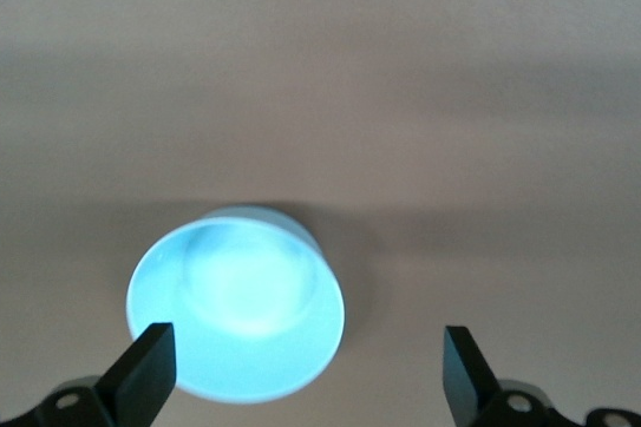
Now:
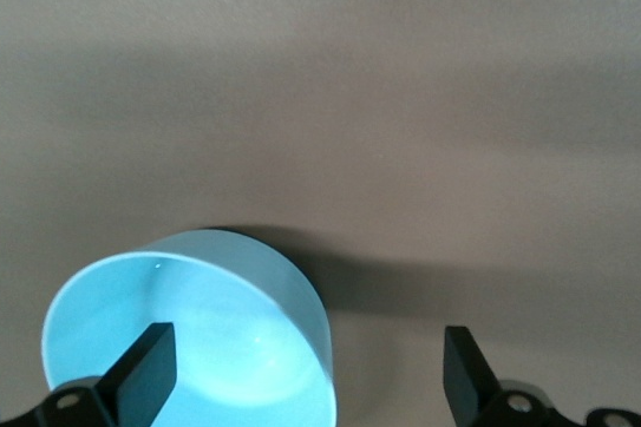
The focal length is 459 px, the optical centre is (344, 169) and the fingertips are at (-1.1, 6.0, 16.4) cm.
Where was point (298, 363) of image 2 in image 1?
[304, 296]
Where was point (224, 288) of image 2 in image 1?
[249, 244]
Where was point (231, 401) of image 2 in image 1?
[253, 334]
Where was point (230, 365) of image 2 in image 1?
[252, 305]
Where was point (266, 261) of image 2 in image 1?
[282, 218]
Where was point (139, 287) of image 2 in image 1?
[181, 249]
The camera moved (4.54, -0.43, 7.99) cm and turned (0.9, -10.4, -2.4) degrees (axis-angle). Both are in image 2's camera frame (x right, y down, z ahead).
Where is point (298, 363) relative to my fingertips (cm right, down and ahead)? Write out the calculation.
Match in image 1: (304, 296)
Lens distortion: small
Without the rotation = (304, 296) rotated by (-0.9, 10.4, 2.4) degrees = (382, 304)
Disparity in x = 382 - 298 = 84 px
Pixels from centre = 382 - 344 = 38 px
Depth = (focal length * move right - pixels from centre * move ahead) / disparity = (459 * 4.54 - 38 * 7.99) / 84 = (2083.86 - 303.62) / 84 = 1780.24 / 84 = 21.2 cm
Right of the camera = (x - centre x) * depth / focal length = (298 - 344) * 21.2 / 459 = -2.1 cm
Down from the camera = (y - centre y) * depth / focal length = (363 - 169) * 21.2 / 459 = 9.0 cm
Offset = (right, down, depth) - fingertips = (-2.1, 9.0, 21.2) - (-1.1, 6.0, 16.4) = (-1.0, 3.0, 4.8) cm
If I closed now, would that point be between the fingertips? no
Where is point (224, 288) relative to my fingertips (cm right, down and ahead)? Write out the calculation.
Match in image 1: (249, 244)
Lens distortion: small
Without the rotation = (249, 244) rotated by (-0.9, 10.4, 2.4) degrees = (330, 248)
Disparity in x = 330 - 224 = 106 px
Pixels from centre = 330 - 344 = -14 px
Depth = (focal length * move right - pixels from centre * move ahead) / disparity = (459 * 4.54 - (-14) * 7.99) / 106 = (2083.86 - (-111.86)) / 106 = 2195.72 / 106 = 20.7 cm
Right of the camera = (x - centre x) * depth / focal length = (224 - 344) * 20.7 / 459 = -5.4 cm
Down from the camera = (y - centre y) * depth / focal length = (288 - 169) * 20.7 / 459 = 5.4 cm
Offset = (right, down, depth) - fingertips = (-5.4, 5.4, 20.7) - (-1.1, 6.0, 16.4) = (-4.3, -0.6, 4.3) cm
If I closed now, would that point be between the fingertips? no
